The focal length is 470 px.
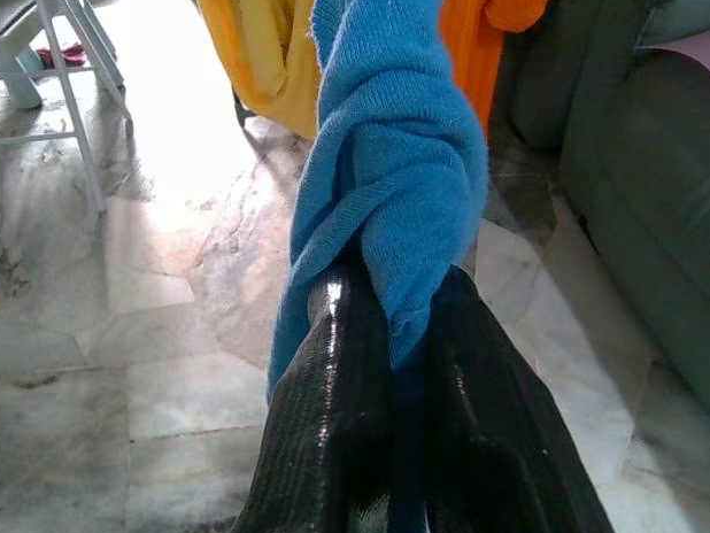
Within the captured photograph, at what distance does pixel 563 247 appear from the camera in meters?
0.995

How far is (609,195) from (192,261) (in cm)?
83.8

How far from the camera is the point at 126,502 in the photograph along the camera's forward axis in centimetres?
73.4

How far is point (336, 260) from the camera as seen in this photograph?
0.275 ft

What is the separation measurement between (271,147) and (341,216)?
1228mm

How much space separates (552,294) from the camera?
0.921 m

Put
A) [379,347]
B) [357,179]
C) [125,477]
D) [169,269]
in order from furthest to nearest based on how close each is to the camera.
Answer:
[169,269] → [125,477] → [357,179] → [379,347]

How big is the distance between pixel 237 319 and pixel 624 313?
747mm

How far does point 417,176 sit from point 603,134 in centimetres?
90.3

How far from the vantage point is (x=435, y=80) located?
84 millimetres

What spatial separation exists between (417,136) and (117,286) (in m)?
1.027

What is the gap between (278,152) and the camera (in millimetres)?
1237

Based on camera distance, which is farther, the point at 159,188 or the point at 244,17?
the point at 159,188

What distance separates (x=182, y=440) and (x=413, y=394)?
820mm

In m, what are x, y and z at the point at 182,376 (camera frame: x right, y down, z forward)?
(-0.316, 0.200, 0.846)

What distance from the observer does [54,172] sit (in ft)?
3.992

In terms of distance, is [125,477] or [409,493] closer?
[409,493]

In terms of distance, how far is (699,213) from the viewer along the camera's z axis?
645mm

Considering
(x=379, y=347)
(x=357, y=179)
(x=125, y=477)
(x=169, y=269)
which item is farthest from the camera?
(x=169, y=269)

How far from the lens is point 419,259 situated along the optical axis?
0.242 feet

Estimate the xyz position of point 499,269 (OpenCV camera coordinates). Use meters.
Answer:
(0.297, 0.006, 0.963)

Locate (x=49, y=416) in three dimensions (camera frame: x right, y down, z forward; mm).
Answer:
(-541, 265, 819)
